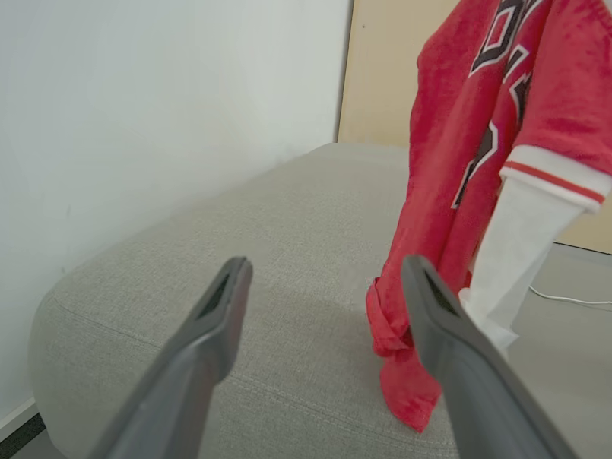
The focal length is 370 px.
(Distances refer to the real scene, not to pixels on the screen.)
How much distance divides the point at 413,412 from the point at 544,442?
28.1cm

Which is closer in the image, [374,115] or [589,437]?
[589,437]

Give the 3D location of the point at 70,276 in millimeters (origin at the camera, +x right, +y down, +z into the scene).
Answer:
(-291, 59, 459)

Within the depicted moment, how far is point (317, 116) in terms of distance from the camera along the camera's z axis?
1.37 metres

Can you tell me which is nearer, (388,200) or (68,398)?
(68,398)

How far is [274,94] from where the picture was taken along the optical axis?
1.05 m

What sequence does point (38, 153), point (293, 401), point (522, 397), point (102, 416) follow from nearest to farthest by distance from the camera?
point (522, 397), point (293, 401), point (102, 416), point (38, 153)

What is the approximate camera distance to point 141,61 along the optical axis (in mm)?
639

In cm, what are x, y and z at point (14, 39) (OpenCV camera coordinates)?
(-36.1, -23.6, 45.7)

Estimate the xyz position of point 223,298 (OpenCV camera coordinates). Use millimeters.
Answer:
(-20, 17, 90)

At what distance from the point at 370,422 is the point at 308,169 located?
606 mm

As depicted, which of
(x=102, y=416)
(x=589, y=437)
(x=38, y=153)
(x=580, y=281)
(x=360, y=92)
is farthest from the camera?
(x=360, y=92)

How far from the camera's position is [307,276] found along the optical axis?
0.45m

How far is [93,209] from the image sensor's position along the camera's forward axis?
62.3cm

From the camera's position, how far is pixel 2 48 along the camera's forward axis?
0.45 meters

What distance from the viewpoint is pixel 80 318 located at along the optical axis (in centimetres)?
41.0

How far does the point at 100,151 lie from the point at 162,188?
0.518ft

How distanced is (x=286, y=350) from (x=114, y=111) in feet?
1.64

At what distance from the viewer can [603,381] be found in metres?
0.81

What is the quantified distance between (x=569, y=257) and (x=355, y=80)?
1049mm

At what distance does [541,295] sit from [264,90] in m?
1.01

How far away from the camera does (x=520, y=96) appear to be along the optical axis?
18.8cm

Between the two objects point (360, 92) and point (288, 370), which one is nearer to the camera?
point (288, 370)
